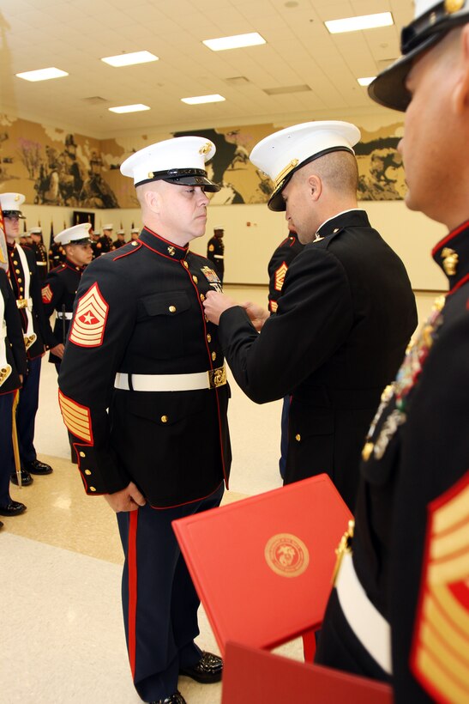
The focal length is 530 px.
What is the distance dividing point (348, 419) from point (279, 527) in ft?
2.31

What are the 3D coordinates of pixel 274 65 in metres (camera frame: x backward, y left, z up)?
(-10.77, -0.82, 5.82)

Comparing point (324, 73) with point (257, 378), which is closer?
point (257, 378)

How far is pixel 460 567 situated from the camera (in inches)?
19.5

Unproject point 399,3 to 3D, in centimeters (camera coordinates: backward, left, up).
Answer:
(-788, -246, 519)

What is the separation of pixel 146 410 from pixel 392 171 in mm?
14531

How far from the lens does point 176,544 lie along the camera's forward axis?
1788 millimetres

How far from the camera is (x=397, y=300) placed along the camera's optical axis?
161 cm

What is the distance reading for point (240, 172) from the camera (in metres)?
16.2

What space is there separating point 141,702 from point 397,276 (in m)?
1.71

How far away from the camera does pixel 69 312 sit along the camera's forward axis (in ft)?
14.6

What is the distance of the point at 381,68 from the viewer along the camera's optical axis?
10.7 meters

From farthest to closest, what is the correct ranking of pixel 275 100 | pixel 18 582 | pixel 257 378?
pixel 275 100
pixel 18 582
pixel 257 378

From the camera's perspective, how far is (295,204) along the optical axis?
68.1 inches

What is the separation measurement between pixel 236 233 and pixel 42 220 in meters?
5.81

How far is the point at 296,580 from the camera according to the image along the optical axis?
0.96m

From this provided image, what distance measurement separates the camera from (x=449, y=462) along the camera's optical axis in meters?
0.51

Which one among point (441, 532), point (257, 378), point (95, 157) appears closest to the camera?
point (441, 532)

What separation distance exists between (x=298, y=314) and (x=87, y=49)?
34.1 ft

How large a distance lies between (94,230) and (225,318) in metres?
16.8

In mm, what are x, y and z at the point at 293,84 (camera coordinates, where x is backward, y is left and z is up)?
(-12141, -1357, 6127)

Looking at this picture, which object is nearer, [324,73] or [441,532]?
[441,532]

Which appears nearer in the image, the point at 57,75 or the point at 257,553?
the point at 257,553
